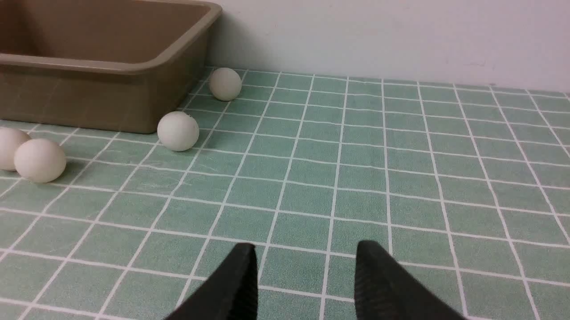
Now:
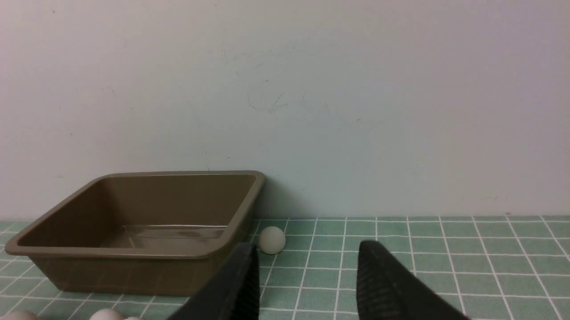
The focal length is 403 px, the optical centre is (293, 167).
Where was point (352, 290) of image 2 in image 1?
[314, 140]
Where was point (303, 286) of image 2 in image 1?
[257, 132]
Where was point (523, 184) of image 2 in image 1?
[517, 50]
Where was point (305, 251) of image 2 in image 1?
[264, 102]
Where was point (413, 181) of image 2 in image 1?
[396, 35]
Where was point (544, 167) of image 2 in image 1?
[544, 32]
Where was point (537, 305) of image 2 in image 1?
[514, 168]
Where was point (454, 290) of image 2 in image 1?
[426, 149]
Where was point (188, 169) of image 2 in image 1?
out of view
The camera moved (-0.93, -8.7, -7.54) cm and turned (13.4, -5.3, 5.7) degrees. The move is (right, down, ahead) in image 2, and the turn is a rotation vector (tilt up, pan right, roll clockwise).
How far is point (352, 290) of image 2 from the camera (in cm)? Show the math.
Same point in image 1: (314, 140)
Lens distortion: small
Corrected for the turn = (314, 140) rotated by (-13.4, 5.3, -5.7) degrees = (354, 231)
Shift in y = 231 − 290 = -59 px
Pixels from centre = 231 − 167 = 64 px
Depth = (focal length × move down − pixels from centre × move ahead) ÷ shift = (403 × (-8.7) − 64 × (-7.54)) ÷ (-59) = (-3506.1 − (-482.56)) ÷ (-59) = -3023.54 ÷ (-59) = 51.2 cm
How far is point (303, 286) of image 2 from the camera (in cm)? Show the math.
Same point in image 1: (257, 132)
Lens distortion: small
Corrected for the turn = (257, 132) rotated by (-13.4, 5.3, -5.7) degrees = (296, 229)
Shift in y = 229 − 286 = -57 px
Pixels from centre = 229 − 167 = 62 px
Depth = (focal length × move down − pixels from centre × move ahead) ÷ shift = (403 × (-8.7) − 62 × (-7.54)) ÷ (-57) = (-3506.1 − (-467.48)) ÷ (-57) = -3038.62 ÷ (-57) = 53.3 cm
